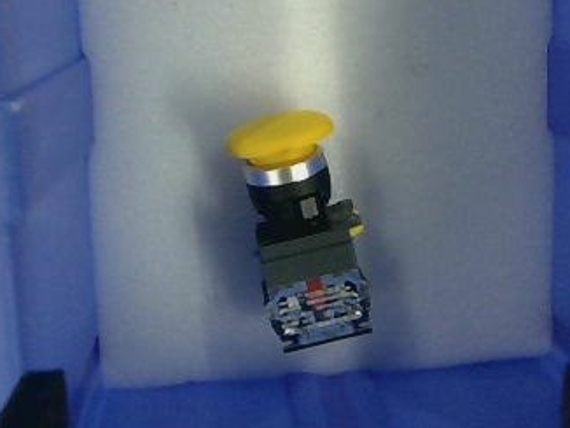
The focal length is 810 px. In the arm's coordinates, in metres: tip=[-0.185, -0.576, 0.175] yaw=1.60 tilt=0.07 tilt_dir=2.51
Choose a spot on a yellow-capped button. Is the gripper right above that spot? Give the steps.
Yellow-capped button: at (299, 226)
Where the gripper would land: (271, 246)
Offset right in the image ≈ 0.010 m
Offset up in the image ≈ 0.006 m
Image right, in the arm's axes = (cos(yaw), sin(yaw)) = (cos(1.60), sin(1.60)) = (-0.029, 1.000)
Image up, in the arm's axes = (-sin(yaw), cos(yaw)) = (-1.000, -0.029)
Move = offset right × image right + offset up × image up = 0.010 × (-0.029, 1.000) + 0.006 × (-1.000, -0.029) = (-0.006, 0.010) m
New position = tip + move = (-0.185, -0.576) + (-0.006, 0.010) = (-0.191, -0.566) m
Length of the move = √((-0.006)² + 0.010²) = 0.012 m
Lined up (within 0.02 m)? 0.012 < 0.02, so yes
